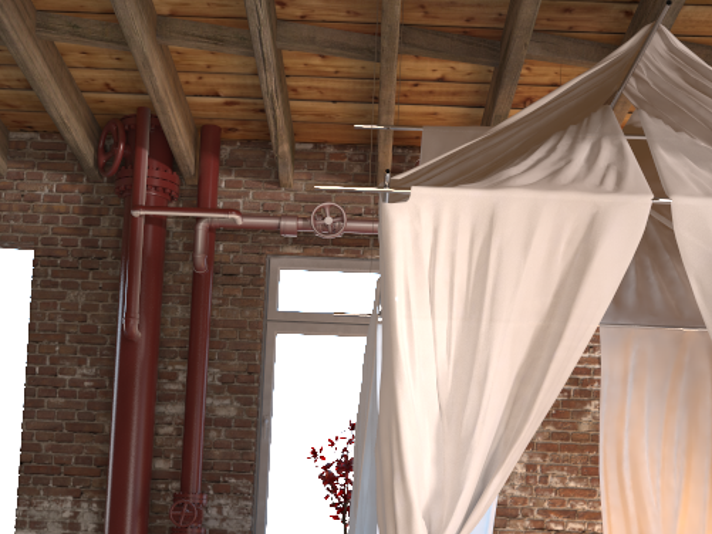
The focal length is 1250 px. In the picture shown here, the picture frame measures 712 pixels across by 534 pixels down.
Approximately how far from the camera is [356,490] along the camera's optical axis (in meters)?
5.92

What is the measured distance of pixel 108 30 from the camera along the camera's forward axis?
21.0ft

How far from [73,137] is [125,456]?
5.95ft

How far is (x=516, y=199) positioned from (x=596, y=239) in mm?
285

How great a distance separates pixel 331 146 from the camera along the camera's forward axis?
784cm

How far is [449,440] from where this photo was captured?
13.2ft

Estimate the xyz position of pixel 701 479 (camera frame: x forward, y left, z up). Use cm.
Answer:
(613, -172, -105)

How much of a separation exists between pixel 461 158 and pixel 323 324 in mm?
3405

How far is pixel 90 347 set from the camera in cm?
759

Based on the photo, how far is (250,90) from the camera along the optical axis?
23.4 ft

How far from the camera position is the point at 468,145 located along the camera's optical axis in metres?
4.24

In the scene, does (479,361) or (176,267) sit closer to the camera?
(479,361)

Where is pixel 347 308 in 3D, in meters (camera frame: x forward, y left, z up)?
(7.72, 0.05, -0.26)

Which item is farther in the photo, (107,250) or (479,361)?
(107,250)

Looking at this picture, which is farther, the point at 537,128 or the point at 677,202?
the point at 537,128

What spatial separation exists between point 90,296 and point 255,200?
1.15 metres

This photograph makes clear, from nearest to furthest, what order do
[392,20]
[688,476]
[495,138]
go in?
1. [495,138]
2. [392,20]
3. [688,476]

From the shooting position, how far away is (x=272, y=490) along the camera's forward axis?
7.48m

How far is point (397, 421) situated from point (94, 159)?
4.19 metres

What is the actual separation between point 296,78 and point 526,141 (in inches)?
102

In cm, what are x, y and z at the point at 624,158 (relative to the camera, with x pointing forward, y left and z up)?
(439, -92, 37)

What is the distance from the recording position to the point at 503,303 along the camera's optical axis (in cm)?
402

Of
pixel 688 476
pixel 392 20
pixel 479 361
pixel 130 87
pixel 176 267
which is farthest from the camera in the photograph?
pixel 176 267
